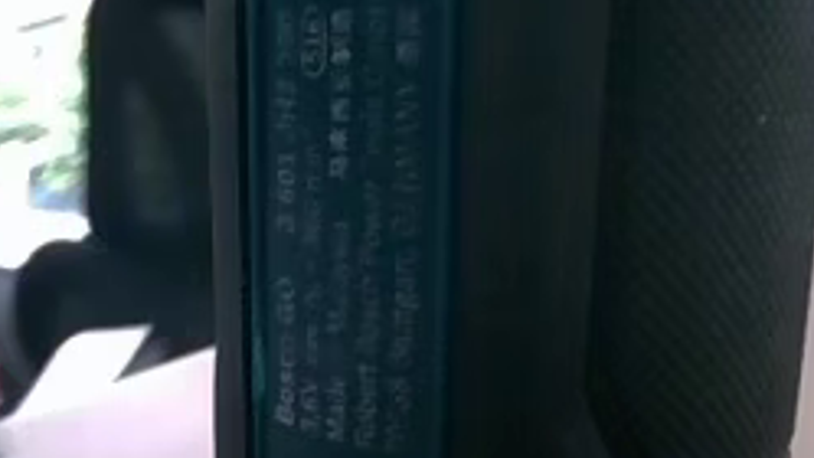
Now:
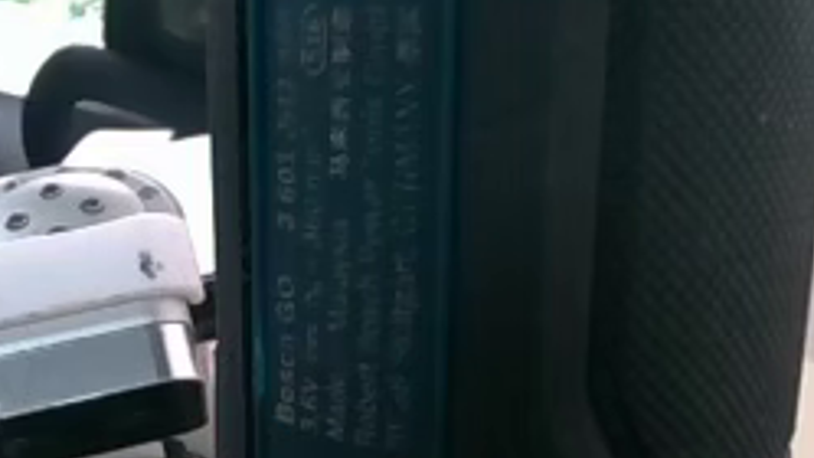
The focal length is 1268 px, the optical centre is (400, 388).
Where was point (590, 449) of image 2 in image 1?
on the gripper
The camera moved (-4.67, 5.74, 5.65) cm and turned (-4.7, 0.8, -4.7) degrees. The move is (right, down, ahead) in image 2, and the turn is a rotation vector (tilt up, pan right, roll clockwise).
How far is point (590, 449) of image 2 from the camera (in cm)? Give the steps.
Same point in image 1: it moves with the camera, so can't triangulate
Depth by eye: about 6.7 cm
